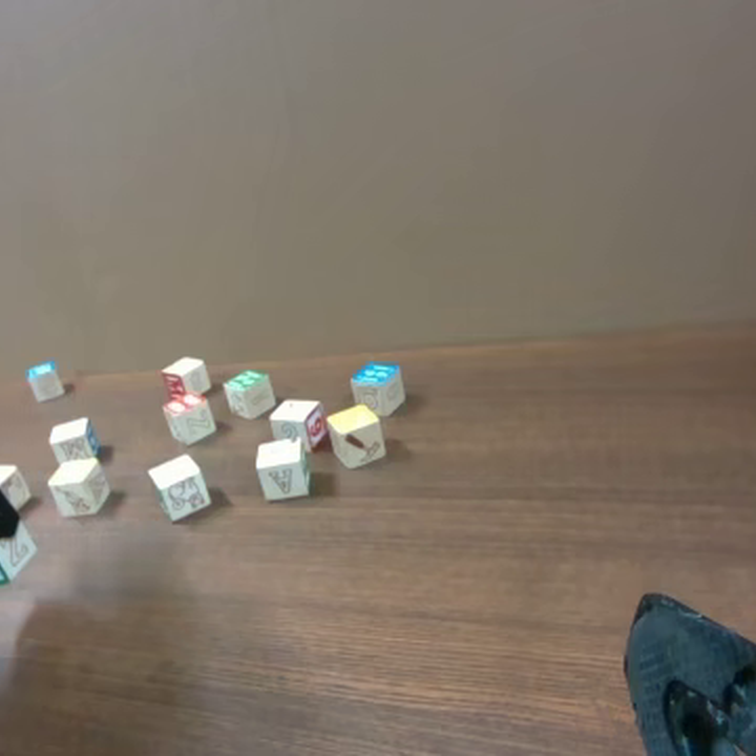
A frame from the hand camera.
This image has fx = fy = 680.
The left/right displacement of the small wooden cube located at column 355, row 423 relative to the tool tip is 4 cm to the right.
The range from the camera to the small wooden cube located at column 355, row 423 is 47 cm.
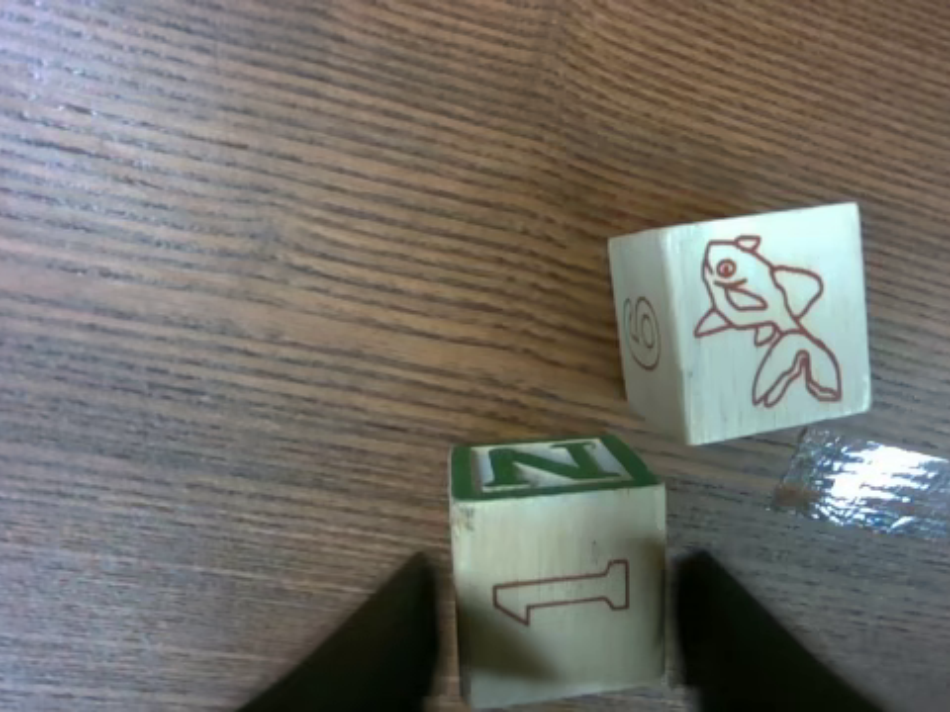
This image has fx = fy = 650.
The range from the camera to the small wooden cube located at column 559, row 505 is 9 cm.
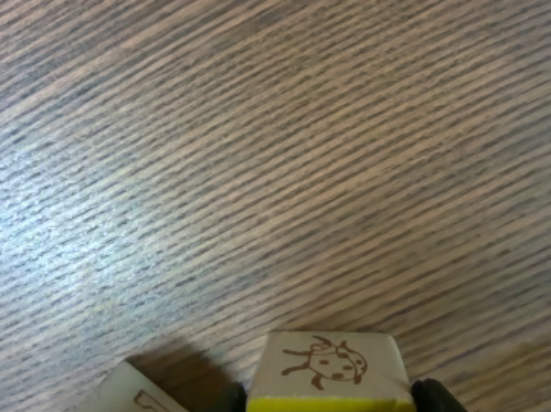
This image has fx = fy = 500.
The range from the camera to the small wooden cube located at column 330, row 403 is 8 cm.
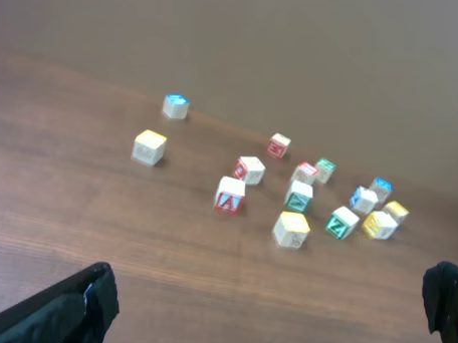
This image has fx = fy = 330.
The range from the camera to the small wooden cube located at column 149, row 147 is 40 cm.
